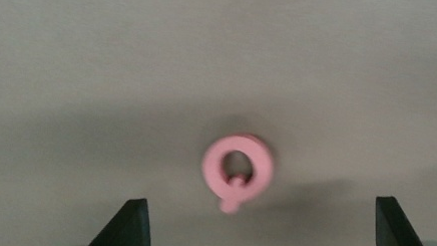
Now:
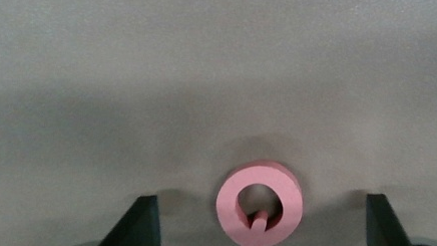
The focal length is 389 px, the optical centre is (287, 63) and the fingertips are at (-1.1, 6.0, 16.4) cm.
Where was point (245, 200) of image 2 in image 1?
[226, 164]
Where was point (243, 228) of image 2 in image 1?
[224, 185]
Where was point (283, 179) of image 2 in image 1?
[257, 148]
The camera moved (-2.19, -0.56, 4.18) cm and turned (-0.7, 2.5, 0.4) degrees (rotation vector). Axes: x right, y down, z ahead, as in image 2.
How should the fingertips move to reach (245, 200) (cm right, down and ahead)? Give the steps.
Same point in image 1: (226, 164)
Lens distortion: small
Corrected for the turn = (226, 164) rotated by (0.7, -2.5, -0.4) degrees = (209, 160)
Shift in y = 160 - 200 = -40 px
Pixels from centre = 160 - 63 = 97 px
Depth = (focal length · move down - pixels from centre · move ahead) / shift = (389 · (-0.56) - 97 · 4.18) / (-40) = (-217.84 - 405.46) / (-40) = -623.3 / (-40) = 15.6 cm
Right of the camera = (x - centre x) · depth / focal length = (245 - 287) · 15.6 / 389 = -1.7 cm
Down from the camera = (y - centre y) · depth / focal length = (200 - 63) · 15.6 / 389 = 5.5 cm
Offset = (right, down, depth) - fingertips = (-1.7, 5.5, 15.6) - (-1.1, 6.0, 16.4) = (-0.6, -0.5, -0.8) cm
Between the fingers? yes
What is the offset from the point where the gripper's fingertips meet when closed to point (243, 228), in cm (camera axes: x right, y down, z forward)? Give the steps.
Same point in image 1: (224, 185)
Lens distortion: small
Corrected for the turn = (224, 185) rotated by (0.7, -2.5, -0.4) degrees = (208, 181)
Shift in y = 181 - 228 = -47 px
Pixels from centre = 181 - 63 = 118 px
Depth = (focal length · move down - pixels from centre · move ahead) / shift = (389 · (-0.56) - 118 · 4.18) / (-47) = (-217.84 - 493.24) / (-47) = -711.08 / (-47) = 15.1 cm
Right of the camera = (x - centre x) · depth / focal length = (243 - 287) · 15.1 / 389 = -1.7 cm
Down from the camera = (y - centre y) · depth / focal length = (228 - 63) · 15.1 / 389 = 6.4 cm
Offset = (right, down, depth) - fingertips = (-1.7, 6.4, 15.1) - (-1.1, 6.0, 16.4) = (-0.6, 0.4, -1.3) cm
Between the fingers? yes
